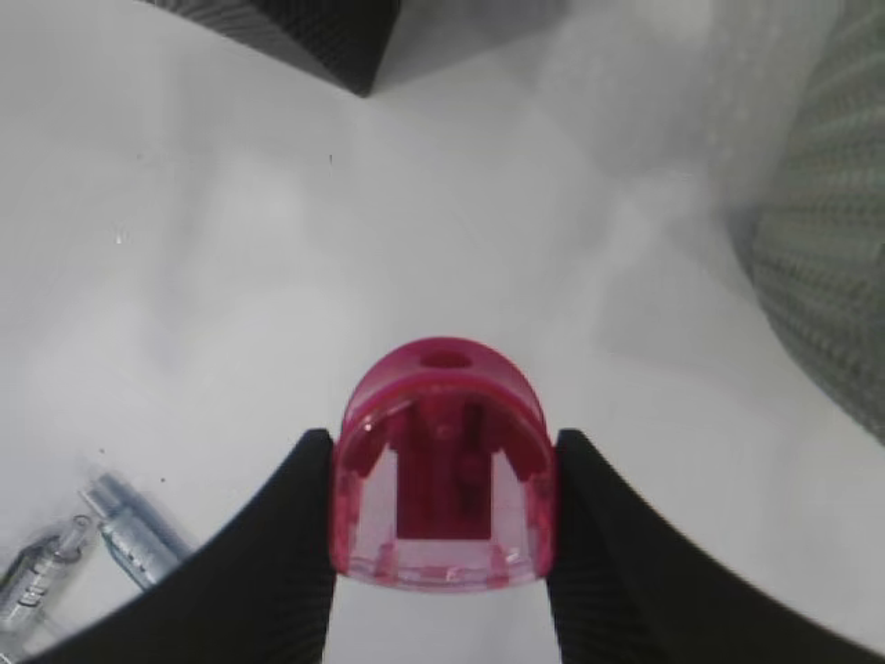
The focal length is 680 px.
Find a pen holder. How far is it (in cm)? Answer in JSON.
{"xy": [297, 28], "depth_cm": 12.2}
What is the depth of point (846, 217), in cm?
12.0
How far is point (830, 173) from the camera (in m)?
0.13
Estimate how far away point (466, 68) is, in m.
0.19
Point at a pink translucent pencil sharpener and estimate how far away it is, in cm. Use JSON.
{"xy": [443, 477], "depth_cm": 10.7}
